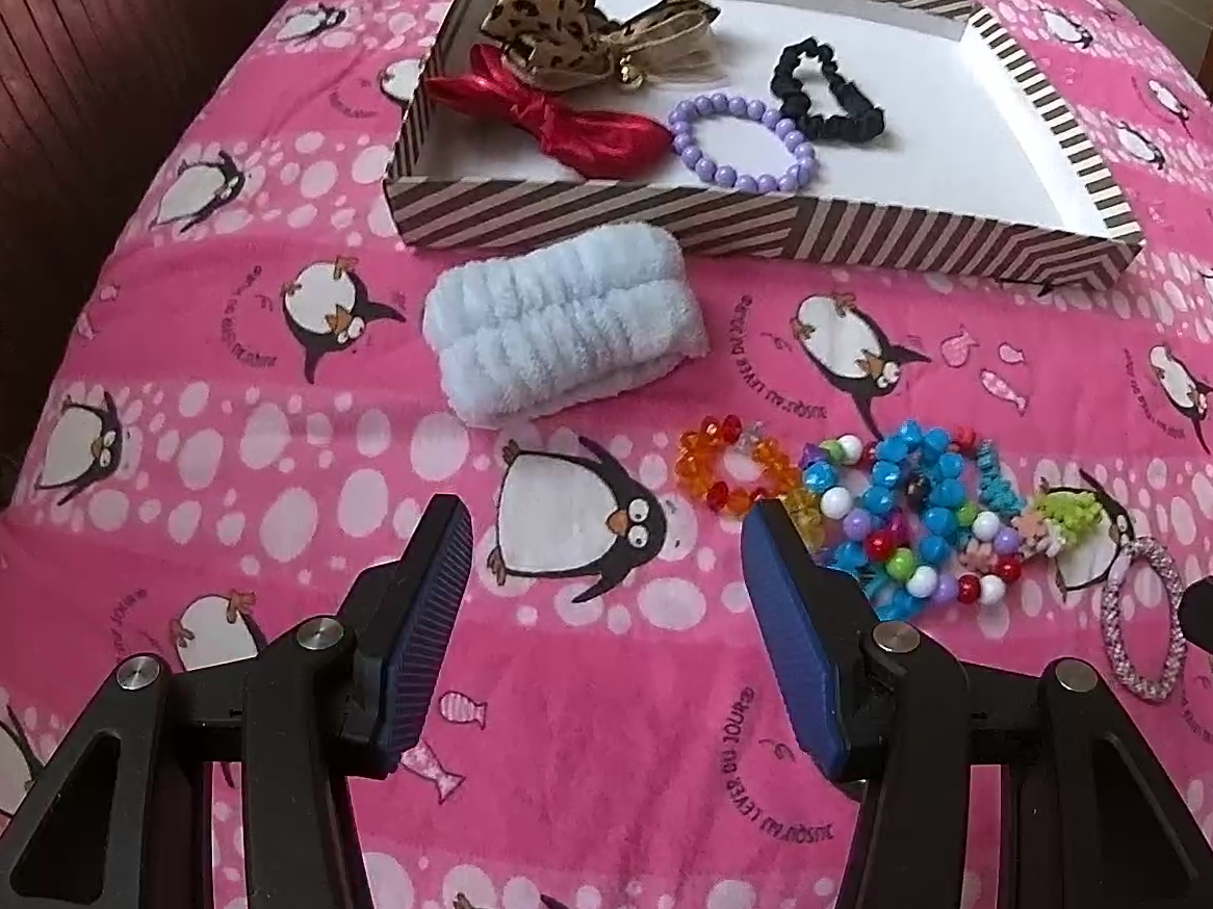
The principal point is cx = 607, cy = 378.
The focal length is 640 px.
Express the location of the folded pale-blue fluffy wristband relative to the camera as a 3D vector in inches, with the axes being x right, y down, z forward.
(-0.4, -0.5, 7.1)
